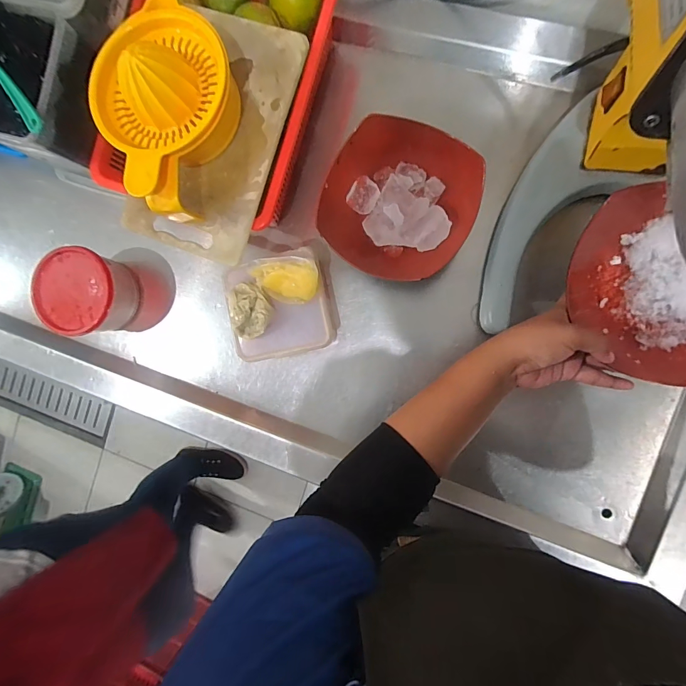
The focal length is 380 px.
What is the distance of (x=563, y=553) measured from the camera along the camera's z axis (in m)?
0.436

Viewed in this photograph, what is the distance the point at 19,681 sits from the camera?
0.567 meters

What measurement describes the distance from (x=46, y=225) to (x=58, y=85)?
0.821 feet

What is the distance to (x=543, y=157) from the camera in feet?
1.396

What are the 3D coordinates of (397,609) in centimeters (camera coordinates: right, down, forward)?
(3.0, 14.8, 21.3)

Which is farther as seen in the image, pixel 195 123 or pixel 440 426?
pixel 195 123

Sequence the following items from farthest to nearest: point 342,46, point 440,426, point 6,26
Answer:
1. point 342,46
2. point 6,26
3. point 440,426

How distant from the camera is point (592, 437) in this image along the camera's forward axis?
0.451 metres

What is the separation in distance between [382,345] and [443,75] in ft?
1.120

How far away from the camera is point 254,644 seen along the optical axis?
0.190m

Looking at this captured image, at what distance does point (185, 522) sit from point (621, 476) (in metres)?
1.439

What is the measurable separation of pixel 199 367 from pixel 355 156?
13.66 inches

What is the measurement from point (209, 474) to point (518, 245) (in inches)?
57.11

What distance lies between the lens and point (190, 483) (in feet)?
4.906

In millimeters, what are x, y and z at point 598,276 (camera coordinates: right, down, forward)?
(254, -67, 383)

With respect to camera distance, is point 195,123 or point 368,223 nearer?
point 195,123

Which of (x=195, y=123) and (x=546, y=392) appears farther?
(x=546, y=392)

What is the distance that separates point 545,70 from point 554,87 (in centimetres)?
2.2

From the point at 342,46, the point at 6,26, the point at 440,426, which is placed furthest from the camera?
the point at 342,46

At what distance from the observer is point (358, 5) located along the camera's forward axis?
1.578 feet

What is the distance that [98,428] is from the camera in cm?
174.6

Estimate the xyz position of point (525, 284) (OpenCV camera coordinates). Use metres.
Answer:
(0.218, -0.070, 0.459)

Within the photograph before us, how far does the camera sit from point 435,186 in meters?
0.448
